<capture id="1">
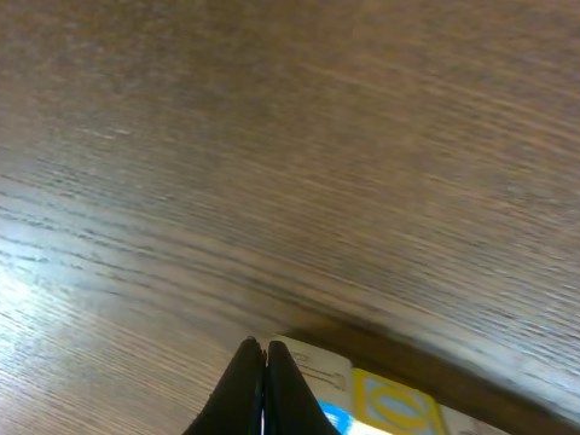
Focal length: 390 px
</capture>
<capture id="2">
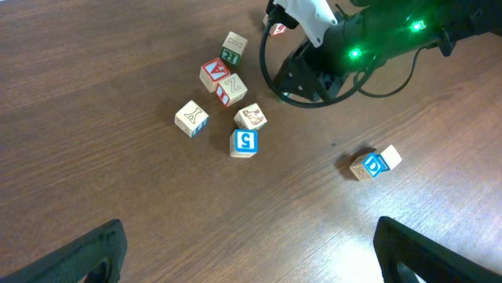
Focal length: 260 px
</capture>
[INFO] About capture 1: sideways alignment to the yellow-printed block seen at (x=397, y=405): 46 millimetres right.
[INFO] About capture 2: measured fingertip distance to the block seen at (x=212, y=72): 284 millimetres.
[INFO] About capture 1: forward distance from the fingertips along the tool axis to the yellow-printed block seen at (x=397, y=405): 21 millimetres.
